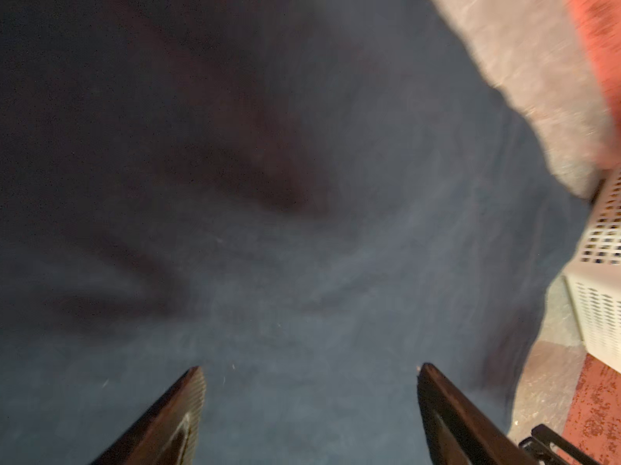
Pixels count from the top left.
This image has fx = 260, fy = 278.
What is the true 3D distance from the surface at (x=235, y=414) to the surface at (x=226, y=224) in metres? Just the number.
0.097
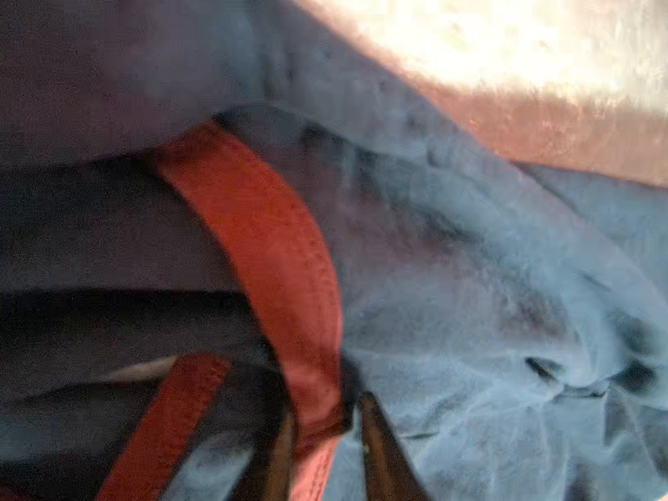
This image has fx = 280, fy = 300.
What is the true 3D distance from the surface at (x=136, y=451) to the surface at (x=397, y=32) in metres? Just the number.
0.159
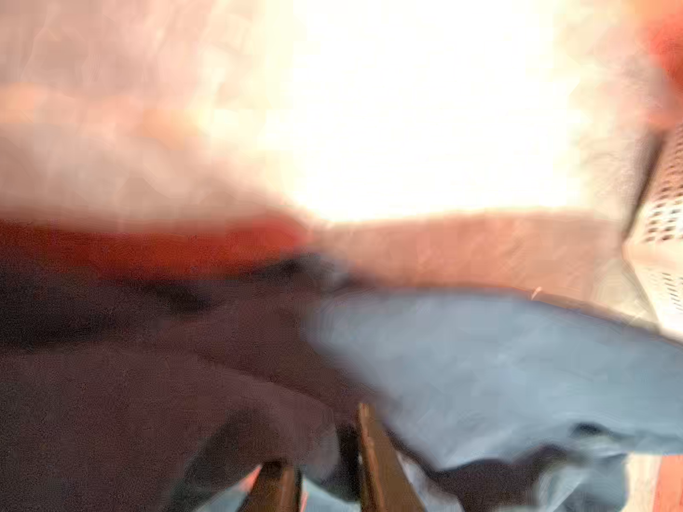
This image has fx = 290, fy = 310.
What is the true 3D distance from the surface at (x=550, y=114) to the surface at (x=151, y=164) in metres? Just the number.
0.298
